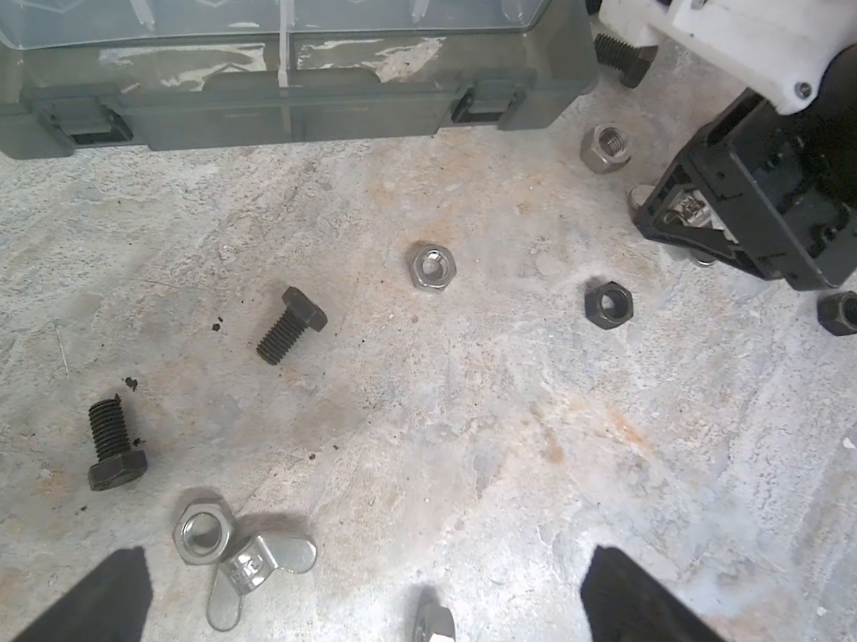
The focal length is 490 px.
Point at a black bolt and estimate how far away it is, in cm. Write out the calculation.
Position in the image: (305, 315)
Edges: (262, 358), (310, 302)
Size in pixels = √((310 − 262)² + (358 − 302)²) = 74 px
Real size ≈ 3.4 cm
Distance = focal length × real size ÷ size in pixels = 490 × 3.4 ÷ 74 = 22.5 cm
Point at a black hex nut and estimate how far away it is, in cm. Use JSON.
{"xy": [609, 300], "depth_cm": 27.1}
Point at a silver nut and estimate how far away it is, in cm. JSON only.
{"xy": [202, 532], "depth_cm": 22.7}
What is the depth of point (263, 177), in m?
0.265
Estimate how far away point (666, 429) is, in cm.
26.1
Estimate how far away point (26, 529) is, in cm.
22.0
